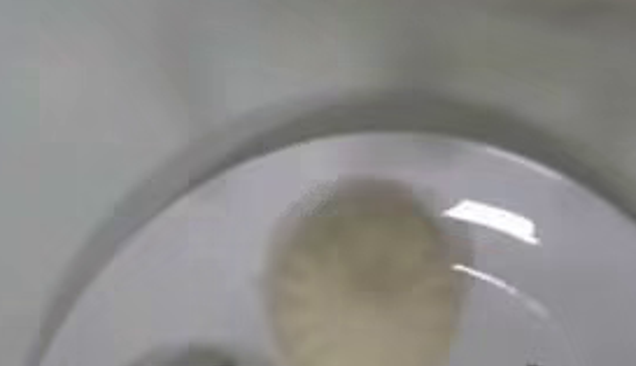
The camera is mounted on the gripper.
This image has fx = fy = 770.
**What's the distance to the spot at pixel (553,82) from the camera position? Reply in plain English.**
The spot at pixel (553,82) lies at roughly 36.3 centimeters from the camera.

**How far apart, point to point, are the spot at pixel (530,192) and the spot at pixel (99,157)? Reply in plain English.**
The direct distance between the spot at pixel (530,192) and the spot at pixel (99,157) works out to 19.0 centimeters.

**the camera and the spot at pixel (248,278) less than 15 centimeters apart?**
No.

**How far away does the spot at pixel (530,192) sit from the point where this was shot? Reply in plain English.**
The distance from the camera to the spot at pixel (530,192) is 33.1 centimeters.

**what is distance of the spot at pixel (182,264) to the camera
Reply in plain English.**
From the viewpoint of this photo, the spot at pixel (182,264) is 32.3 centimeters away.

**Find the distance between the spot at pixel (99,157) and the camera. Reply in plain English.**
The spot at pixel (99,157) has a depth from the camera of 34.7 centimeters.

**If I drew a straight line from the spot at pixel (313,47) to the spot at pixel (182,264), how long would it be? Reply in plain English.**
The real-world distance between the spot at pixel (313,47) and the spot at pixel (182,264) is approximately 11.5 centimeters.

